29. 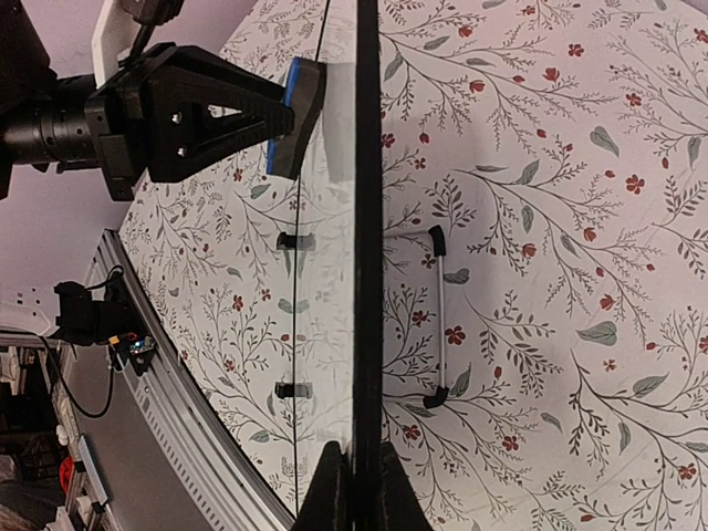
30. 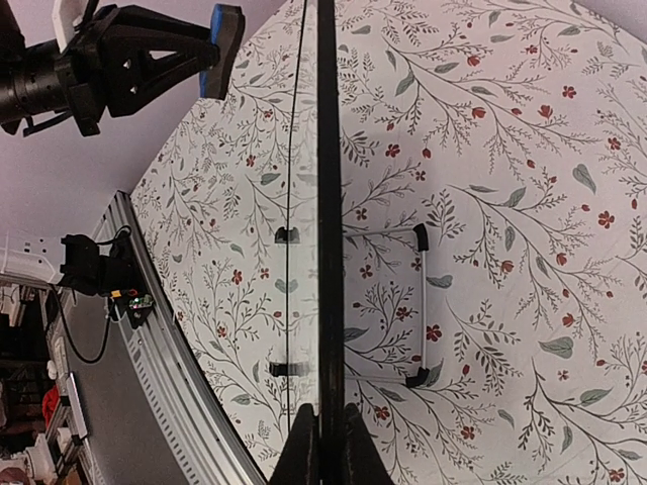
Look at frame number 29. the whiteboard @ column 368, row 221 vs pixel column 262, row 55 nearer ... The whiteboard @ column 368, row 221.
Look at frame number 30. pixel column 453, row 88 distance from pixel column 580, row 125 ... 14.8 cm.
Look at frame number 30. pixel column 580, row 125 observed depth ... 26.9 cm.
